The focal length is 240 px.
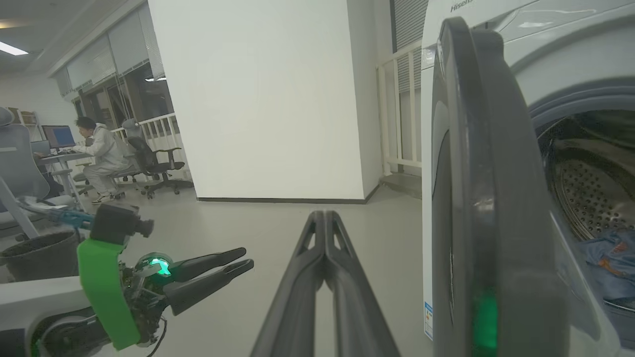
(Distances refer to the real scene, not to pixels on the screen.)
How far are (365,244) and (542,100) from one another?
1.08 metres

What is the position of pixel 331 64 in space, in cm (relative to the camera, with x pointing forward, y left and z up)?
(167.0, -10.6, 92.3)

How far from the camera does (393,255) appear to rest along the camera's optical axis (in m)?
1.18

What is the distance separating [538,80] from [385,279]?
2.867 feet

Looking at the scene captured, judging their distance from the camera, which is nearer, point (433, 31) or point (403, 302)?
point (433, 31)

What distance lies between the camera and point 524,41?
1.051 feet

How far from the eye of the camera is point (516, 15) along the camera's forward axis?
1.070 feet

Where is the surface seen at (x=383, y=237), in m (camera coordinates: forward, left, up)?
(1.352, -0.374, -0.219)

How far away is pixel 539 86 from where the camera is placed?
0.32 m

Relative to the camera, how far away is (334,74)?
1679 millimetres

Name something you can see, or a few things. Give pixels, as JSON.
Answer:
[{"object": "person", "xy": [101, 149]}]

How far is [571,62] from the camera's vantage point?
10.95 inches

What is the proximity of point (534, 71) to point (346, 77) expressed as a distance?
4.924 feet

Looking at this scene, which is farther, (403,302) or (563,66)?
(403,302)

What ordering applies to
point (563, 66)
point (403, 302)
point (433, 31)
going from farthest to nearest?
point (403, 302), point (433, 31), point (563, 66)

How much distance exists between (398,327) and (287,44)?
184.1cm

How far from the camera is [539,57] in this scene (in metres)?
0.31

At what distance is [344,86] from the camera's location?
168.3cm
